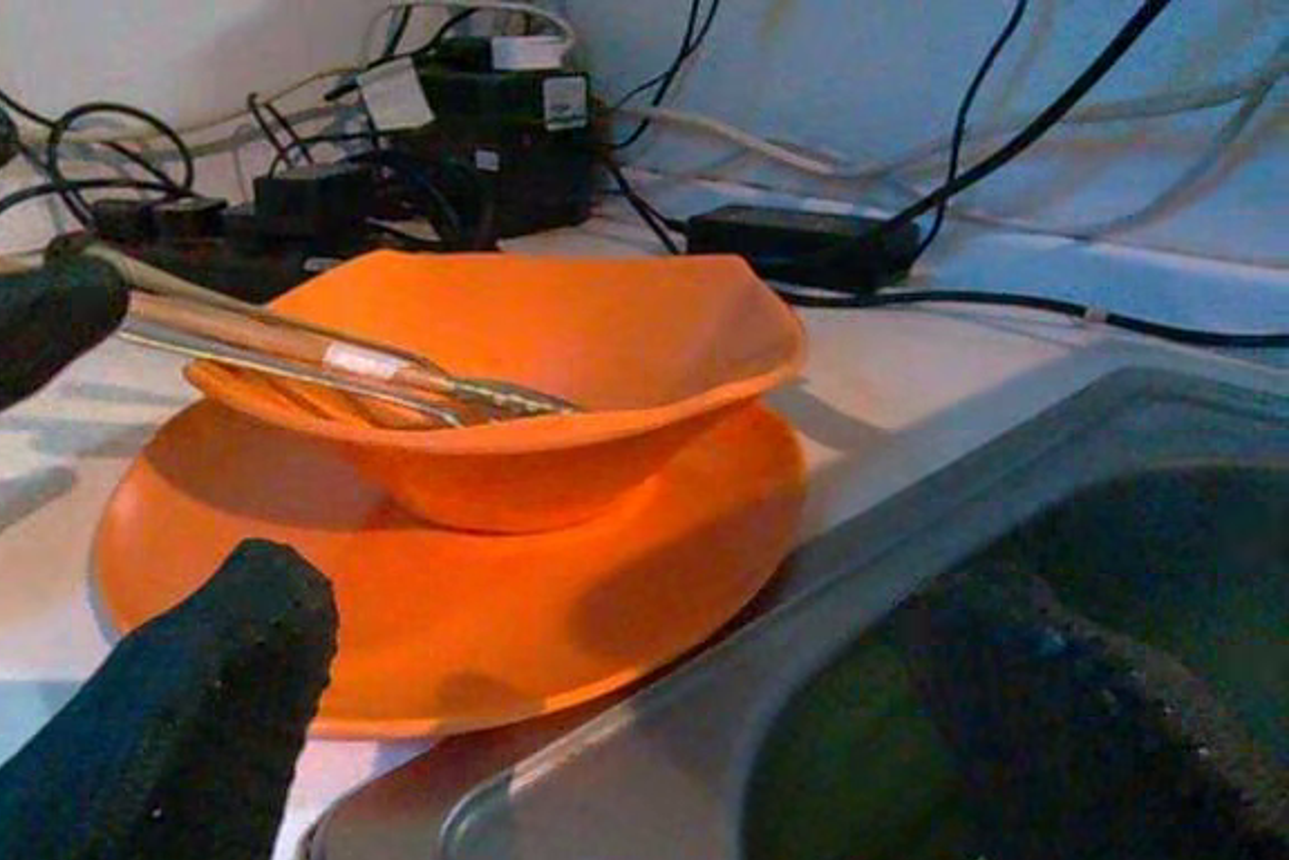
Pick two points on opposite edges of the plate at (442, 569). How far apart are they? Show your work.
Real span ≈ 19.3 cm
Opposite edges: (94, 567), (772, 572)
Span in pixels = √((772 - 94)² + (572 - 567)²) = 678 px
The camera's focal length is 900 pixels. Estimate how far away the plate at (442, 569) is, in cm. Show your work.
Depth = focal length × real span / span in pixels = 900 × 19.3 / 678 = 25.6 cm
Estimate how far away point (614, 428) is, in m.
0.223
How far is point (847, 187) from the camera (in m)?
0.550
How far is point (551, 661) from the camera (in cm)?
22.9
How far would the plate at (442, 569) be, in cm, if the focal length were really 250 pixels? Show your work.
Depth = focal length × real span / span in pixels = 250 × 19.3 / 678 = 7.1 cm
